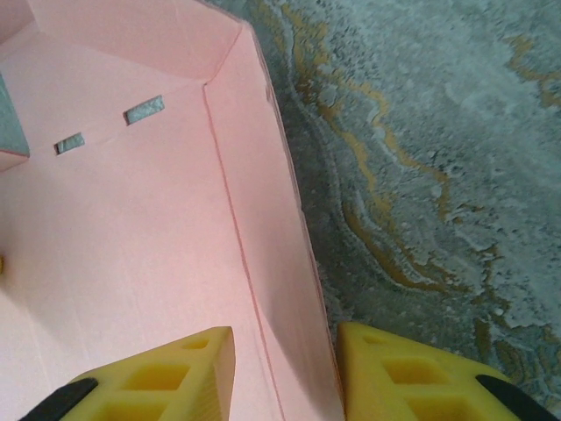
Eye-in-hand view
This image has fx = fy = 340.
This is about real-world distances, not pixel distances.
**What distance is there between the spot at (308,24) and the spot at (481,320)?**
3.5 in.

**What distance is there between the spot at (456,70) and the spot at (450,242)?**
1.6 in.

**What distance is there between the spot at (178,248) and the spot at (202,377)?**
2.5 in.

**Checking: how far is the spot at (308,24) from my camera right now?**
3.6 in.

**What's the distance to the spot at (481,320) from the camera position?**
3.4 in.

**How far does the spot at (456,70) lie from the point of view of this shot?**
3.1 in.

